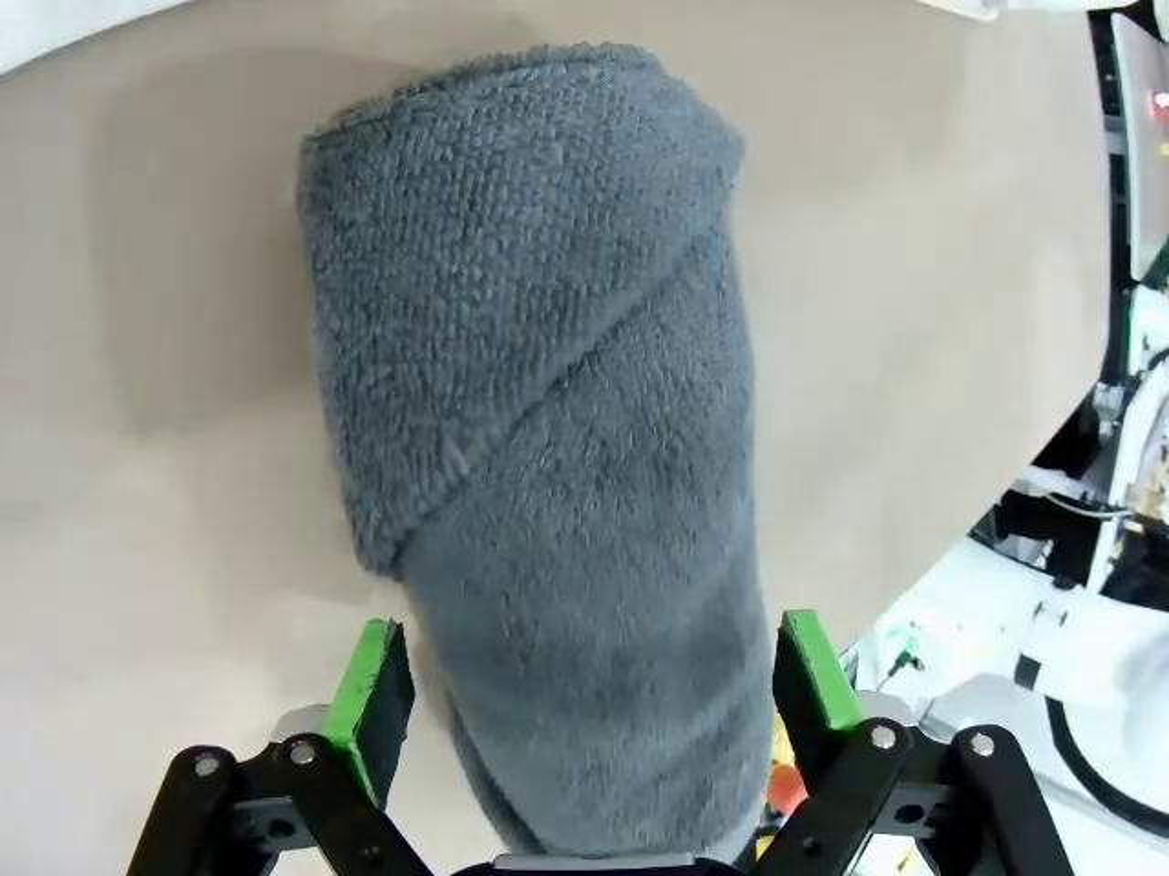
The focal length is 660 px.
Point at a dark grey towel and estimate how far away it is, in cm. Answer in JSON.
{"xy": [550, 493], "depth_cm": 12.0}
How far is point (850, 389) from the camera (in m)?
0.269
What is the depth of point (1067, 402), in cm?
48.2
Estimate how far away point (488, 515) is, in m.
0.119
